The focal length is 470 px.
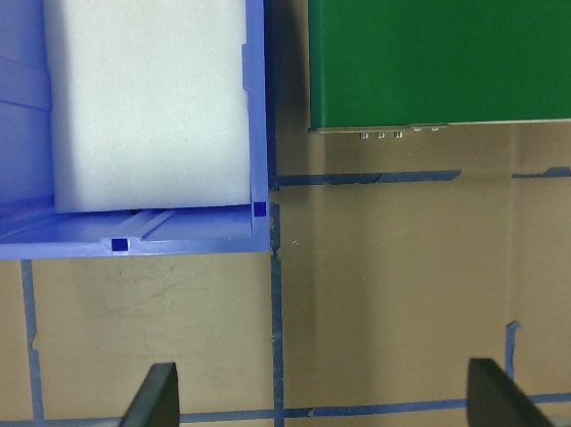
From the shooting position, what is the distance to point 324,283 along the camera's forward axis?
0.47 metres

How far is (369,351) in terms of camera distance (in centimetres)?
48.5

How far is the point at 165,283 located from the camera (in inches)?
18.30

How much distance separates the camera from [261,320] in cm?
47.5

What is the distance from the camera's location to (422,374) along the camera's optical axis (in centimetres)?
49.1

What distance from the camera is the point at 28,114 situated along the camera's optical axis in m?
0.38

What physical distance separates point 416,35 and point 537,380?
1.226 feet

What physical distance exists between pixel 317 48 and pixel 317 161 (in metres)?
0.11

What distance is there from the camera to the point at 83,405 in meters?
0.48

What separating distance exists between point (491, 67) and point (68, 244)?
35.1cm

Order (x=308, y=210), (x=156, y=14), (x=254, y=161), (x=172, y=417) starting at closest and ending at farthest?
(x=172, y=417) → (x=254, y=161) → (x=156, y=14) → (x=308, y=210)

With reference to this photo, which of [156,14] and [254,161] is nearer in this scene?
[254,161]

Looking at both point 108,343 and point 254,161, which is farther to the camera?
point 108,343

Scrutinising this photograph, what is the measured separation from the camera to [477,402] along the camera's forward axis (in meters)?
0.14

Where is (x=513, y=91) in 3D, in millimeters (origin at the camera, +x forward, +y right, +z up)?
(388, 187, 101)

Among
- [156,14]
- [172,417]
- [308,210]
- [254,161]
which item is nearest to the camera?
[172,417]

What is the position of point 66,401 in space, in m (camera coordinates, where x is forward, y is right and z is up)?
(0.479, -0.221, -0.190)

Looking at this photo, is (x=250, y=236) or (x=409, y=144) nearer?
(x=250, y=236)

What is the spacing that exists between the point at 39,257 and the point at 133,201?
114mm

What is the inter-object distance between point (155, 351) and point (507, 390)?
410 mm

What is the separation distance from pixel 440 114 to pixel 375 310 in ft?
0.67

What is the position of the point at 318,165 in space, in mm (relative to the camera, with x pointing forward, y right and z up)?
(453, 32, 46)

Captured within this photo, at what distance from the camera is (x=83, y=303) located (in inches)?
18.29
